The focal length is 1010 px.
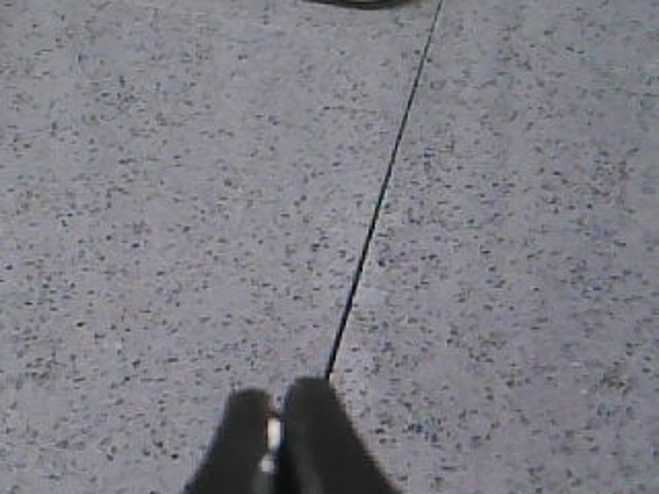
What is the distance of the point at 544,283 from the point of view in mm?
346

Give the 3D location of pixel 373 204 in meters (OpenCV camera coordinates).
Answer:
(0.016, -0.015, 0.371)

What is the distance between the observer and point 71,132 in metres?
0.39

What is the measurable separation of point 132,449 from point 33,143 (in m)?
0.15

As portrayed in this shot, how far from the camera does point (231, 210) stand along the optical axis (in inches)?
14.39

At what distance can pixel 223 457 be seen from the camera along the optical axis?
0.314ft

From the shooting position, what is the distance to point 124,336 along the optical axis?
0.32 m

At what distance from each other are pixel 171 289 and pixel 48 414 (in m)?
0.06

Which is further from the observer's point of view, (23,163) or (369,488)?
(23,163)

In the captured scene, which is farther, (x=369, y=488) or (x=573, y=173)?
(x=573, y=173)

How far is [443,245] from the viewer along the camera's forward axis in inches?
14.04

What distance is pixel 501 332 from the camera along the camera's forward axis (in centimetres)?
33.1

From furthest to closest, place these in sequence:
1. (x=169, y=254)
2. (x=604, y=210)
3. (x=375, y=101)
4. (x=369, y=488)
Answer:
1. (x=375, y=101)
2. (x=604, y=210)
3. (x=169, y=254)
4. (x=369, y=488)

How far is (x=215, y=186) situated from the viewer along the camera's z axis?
374mm

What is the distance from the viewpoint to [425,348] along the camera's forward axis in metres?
0.33

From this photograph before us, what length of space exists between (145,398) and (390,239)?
104 millimetres

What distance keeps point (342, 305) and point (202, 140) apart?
9.9cm

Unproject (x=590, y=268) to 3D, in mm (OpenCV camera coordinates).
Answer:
(88, 7, 352)

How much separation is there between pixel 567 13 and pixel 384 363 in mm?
222

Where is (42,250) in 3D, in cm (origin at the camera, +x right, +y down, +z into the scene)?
(-10.0, 0.1, 34.9)

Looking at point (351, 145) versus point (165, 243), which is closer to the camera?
point (165, 243)

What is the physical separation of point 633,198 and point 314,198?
11.6 cm

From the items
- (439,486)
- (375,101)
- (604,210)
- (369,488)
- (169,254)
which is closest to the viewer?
(369,488)
